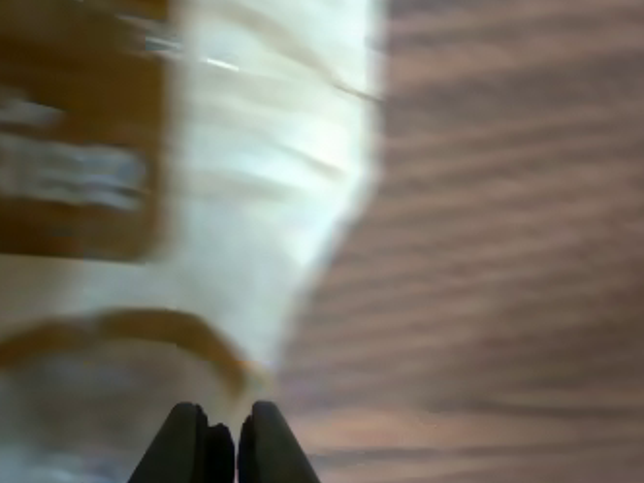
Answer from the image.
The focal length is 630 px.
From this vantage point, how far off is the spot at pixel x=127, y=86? 3.9 inches
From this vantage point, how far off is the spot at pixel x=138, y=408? 4.0 inches
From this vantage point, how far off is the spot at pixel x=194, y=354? 4.2 inches
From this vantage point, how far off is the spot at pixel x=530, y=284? 6.7 inches
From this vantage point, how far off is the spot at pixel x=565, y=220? 6.7 inches
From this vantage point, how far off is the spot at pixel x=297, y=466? 2.9 inches
